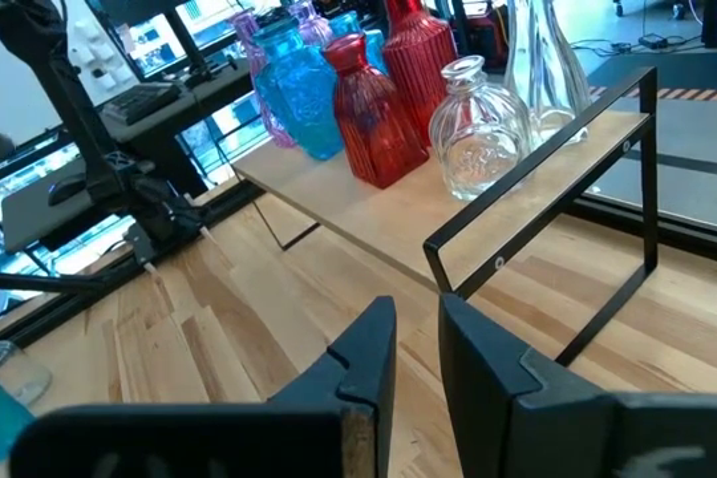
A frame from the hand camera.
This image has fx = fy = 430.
Lining up the fingers on the red vase at column 385, row 146 means moving them 0.2 centimeters to the left and 0.5 centimeters up.
Only counting the approach direction, the red vase at column 385, row 146 is forward of the fingertip plane by 24.6 centimeters.
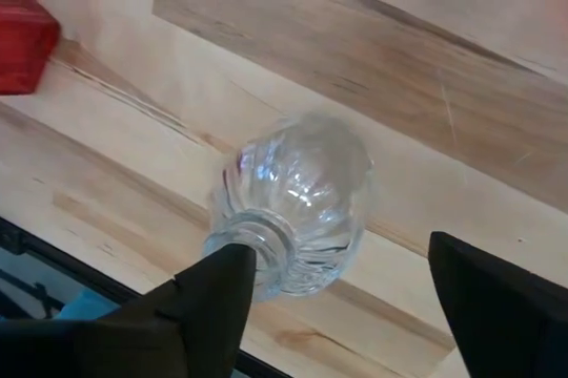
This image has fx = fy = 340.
Lining up the fingers on the narrow red vase means moving them 15.3 centimeters to the left and 7.2 centimeters up.
Only counting the approach direction, the narrow red vase is forward of the fingertip plane by 8.2 centimeters.
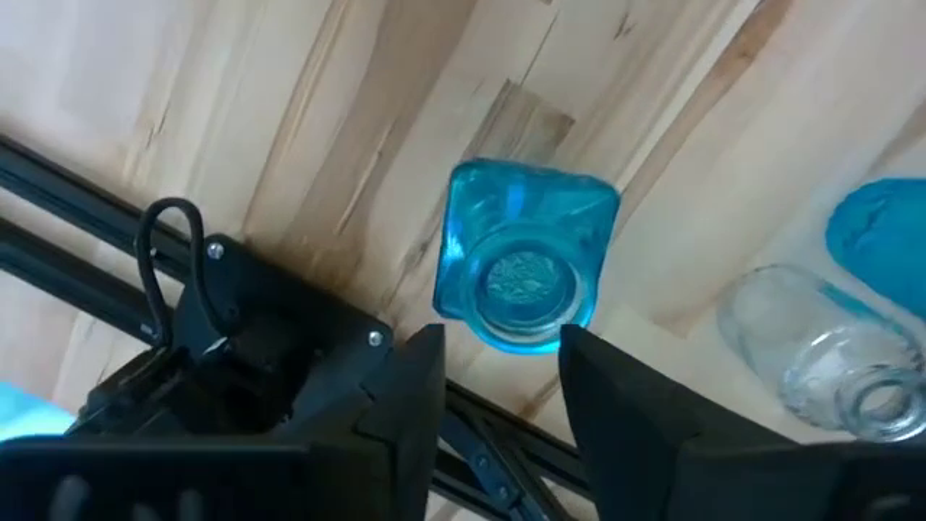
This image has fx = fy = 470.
Lining up the fingers on the teal bottle-shaped vase at column 528, row 217 means moving them 1.1 centimeters to the right and 1.5 centimeters up.
Only counting the approach direction, the teal bottle-shaped vase at column 528, row 217 is forward of the fingertip plane by 6.2 centimeters.
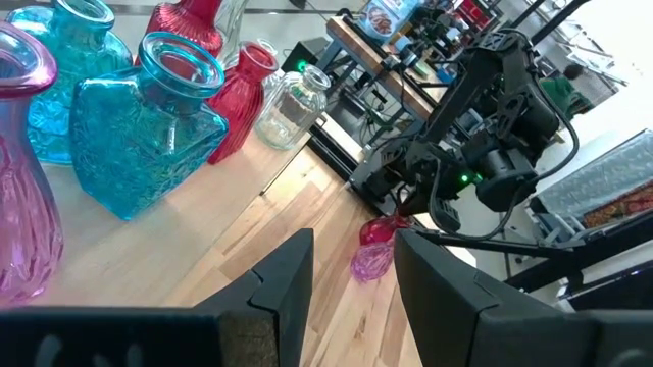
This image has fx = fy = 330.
Lining up the fingers on the square teal bottle at column 148, row 132 means moving them 11.4 centimeters to the left and 2.0 centimeters up.
Only counting the approach direction, the square teal bottle at column 148, row 132 is forward of the fingertip plane by 9.2 centimeters.
